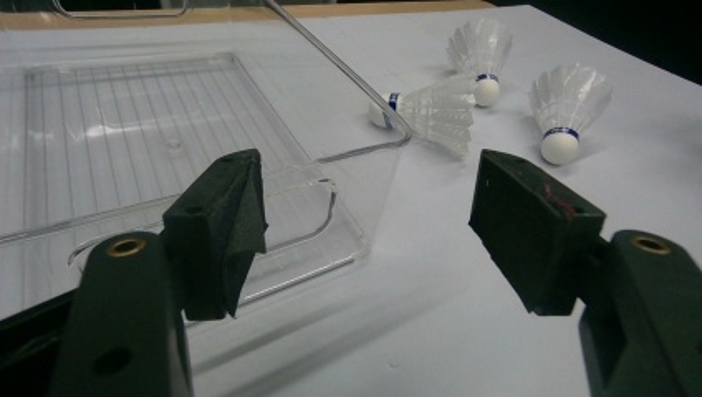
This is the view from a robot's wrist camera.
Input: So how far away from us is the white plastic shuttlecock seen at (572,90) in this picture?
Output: approx. 28.4 centimetres
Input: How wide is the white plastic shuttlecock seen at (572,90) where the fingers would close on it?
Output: approx. 5.3 centimetres
